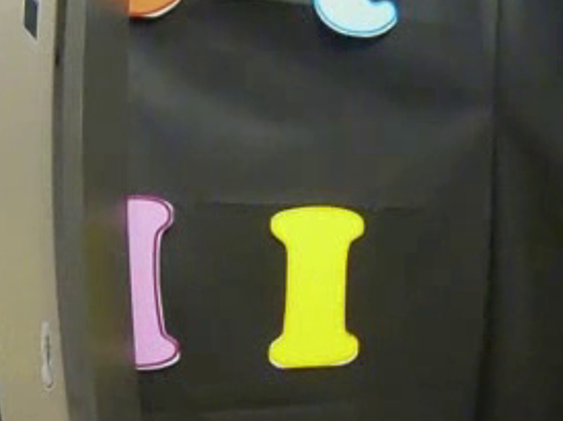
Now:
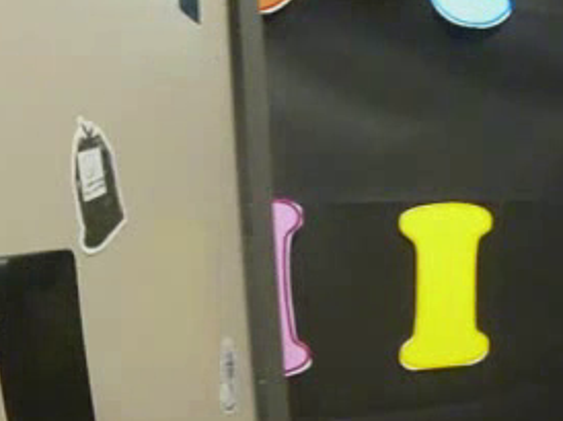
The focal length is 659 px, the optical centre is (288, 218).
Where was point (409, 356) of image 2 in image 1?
[278, 354]
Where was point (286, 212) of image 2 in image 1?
[154, 210]
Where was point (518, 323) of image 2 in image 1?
[390, 326]
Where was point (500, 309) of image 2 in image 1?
[371, 312]
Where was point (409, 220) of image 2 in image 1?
[281, 222]
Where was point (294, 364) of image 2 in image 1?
[157, 357]
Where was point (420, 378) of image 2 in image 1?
[290, 376]
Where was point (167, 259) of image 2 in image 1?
out of view
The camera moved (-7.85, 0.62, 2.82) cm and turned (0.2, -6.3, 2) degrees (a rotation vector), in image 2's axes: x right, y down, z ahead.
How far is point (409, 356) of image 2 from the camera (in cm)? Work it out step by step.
Same point in image 1: (278, 354)
Lens distortion: too large to triangulate
Depth: about 93.7 cm
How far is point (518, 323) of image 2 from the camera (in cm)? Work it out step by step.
Same point in image 1: (390, 326)
Lens distortion: too large to triangulate
Depth: about 95.3 cm
